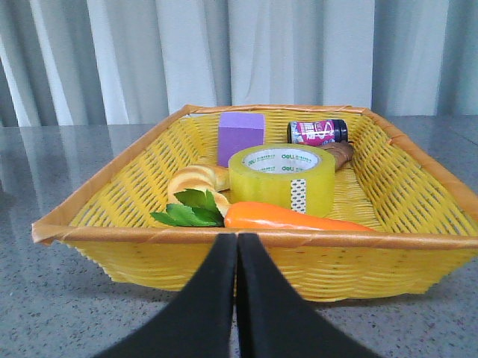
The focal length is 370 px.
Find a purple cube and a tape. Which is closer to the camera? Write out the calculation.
Purple cube: at (241, 130), depth ≈ 46.7 cm
Tape: at (286, 175), depth ≈ 34.0 cm
Depths: 34.0 < 46.7
Closer: tape
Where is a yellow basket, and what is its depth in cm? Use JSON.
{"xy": [393, 190], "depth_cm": 35.7}
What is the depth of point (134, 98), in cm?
77.1
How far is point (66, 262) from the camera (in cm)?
33.0
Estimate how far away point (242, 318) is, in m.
0.076
